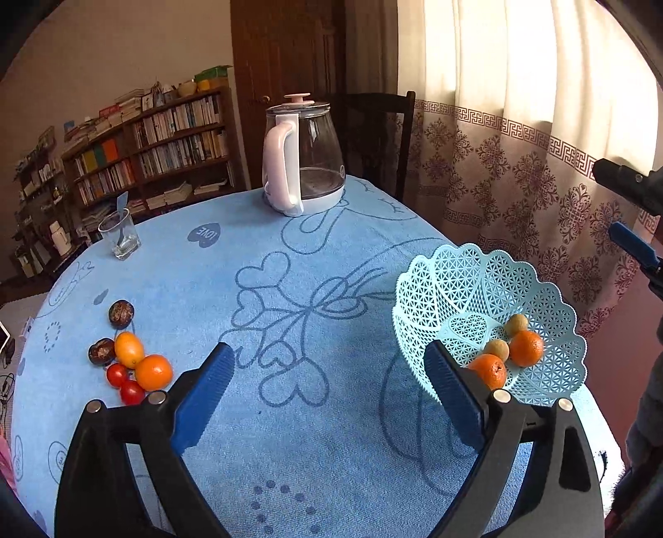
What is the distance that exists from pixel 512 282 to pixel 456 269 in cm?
7.5

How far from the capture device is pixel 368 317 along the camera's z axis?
260 millimetres

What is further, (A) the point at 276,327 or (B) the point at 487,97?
(B) the point at 487,97

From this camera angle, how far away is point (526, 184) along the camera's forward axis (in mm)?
560

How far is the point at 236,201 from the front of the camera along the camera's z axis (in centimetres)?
47.8

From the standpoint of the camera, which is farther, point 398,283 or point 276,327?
point 276,327

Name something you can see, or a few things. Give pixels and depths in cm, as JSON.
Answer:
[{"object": "small oval orange fruit", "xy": [129, 350], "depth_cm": 19.5}, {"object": "light-blue lattice basket", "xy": [464, 286], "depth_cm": 26.3}, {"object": "white handle", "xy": [279, 162], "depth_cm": 31.3}, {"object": "dark chair", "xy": [379, 137], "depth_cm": 109.9}, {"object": "spoon", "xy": [119, 234], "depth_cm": 33.8}, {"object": "blue cloth", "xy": [290, 290], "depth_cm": 29.0}]

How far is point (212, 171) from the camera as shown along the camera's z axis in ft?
5.460

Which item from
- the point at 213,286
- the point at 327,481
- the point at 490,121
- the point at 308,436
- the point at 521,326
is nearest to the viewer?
the point at 327,481

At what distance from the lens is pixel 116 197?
5.030 feet

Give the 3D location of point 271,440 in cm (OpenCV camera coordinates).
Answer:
(-4.6, 13.3, 16.7)

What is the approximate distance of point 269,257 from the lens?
0.335m

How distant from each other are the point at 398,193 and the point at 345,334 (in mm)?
1071

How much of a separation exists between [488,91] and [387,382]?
878mm

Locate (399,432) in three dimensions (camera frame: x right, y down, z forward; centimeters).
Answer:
(5.6, 12.7, 16.7)

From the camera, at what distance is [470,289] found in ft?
0.858

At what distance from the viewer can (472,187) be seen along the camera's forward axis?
30.23 inches

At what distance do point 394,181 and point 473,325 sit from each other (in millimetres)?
1090
